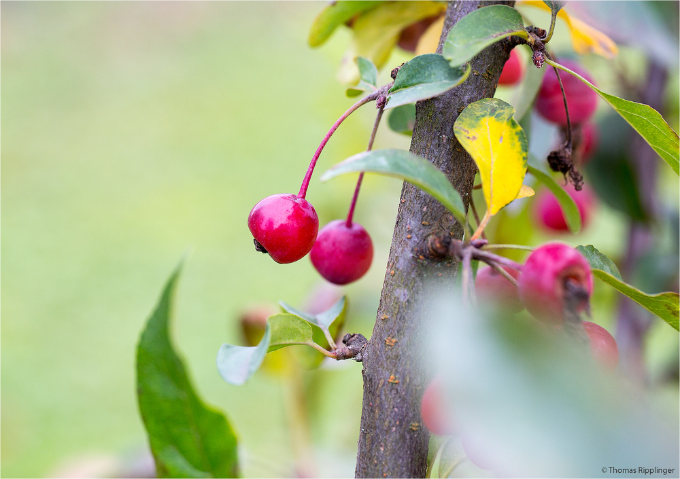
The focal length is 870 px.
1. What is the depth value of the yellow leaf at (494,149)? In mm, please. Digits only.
242
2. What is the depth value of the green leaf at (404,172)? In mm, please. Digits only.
214
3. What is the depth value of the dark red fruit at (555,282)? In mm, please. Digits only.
213
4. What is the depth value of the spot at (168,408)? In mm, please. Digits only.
306
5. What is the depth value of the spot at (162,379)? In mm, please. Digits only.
305
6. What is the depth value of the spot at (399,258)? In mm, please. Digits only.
250
